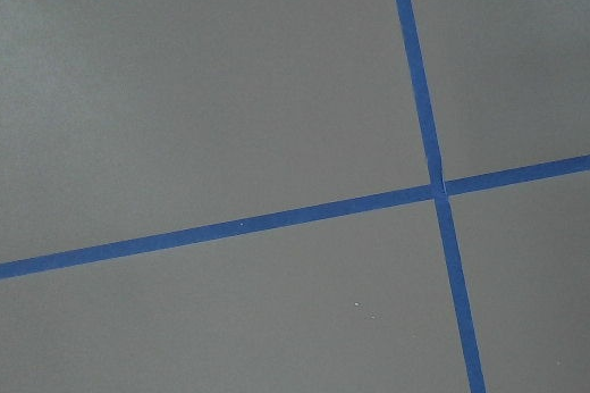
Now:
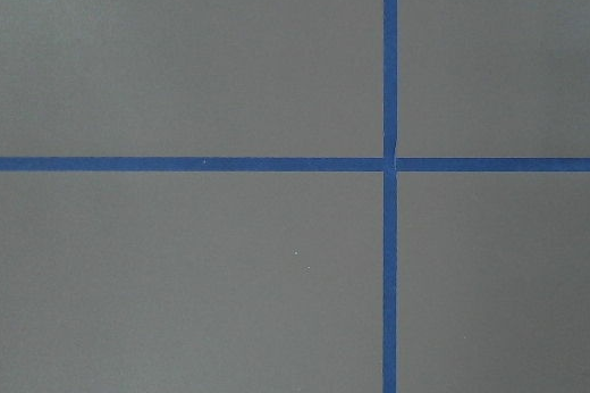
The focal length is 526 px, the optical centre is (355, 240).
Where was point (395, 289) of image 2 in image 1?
[471, 323]
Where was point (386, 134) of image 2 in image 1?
[429, 159]
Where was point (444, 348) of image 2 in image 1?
[537, 378]
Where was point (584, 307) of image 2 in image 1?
out of view
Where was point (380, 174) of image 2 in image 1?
[431, 202]
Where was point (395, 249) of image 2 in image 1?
[462, 279]
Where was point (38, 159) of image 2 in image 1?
[62, 254]
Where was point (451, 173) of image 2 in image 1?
[506, 187]
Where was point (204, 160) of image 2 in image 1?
[241, 223]
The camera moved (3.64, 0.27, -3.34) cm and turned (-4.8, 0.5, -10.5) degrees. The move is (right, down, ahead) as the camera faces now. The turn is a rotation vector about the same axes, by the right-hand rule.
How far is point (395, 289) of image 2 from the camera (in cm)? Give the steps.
Same point in image 1: (471, 323)
Lens distortion: small
Corrected for the turn = (471, 323) rotated by (4.8, -0.5, 10.5) degrees = (452, 297)
Shift in x = 452 - 395 = 57 px
Pixels from centre = 452 - 355 = 97 px
Depth = (focal length × move right - pixels from centre × move ahead) / shift = (526 × 3.64 - 97 × (-3.34)) / 57 = (1914.64 - (-323.98)) / 57 = 2238.62 / 57 = 39.3 cm
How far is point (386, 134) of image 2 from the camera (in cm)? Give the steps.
Same point in image 1: (429, 159)
Lens distortion: small
Corrected for the turn = (429, 159) rotated by (4.8, -0.5, 10.5) degrees = (443, 128)
Shift in x = 443 - 386 = 57 px
Pixels from centre = 443 - 355 = 88 px
Depth = (focal length × move right - pixels from centre × move ahead) / shift = (526 × 3.64 - 88 × (-3.34)) / 57 = (1914.64 - (-293.92)) / 57 = 2208.56 / 57 = 38.7 cm
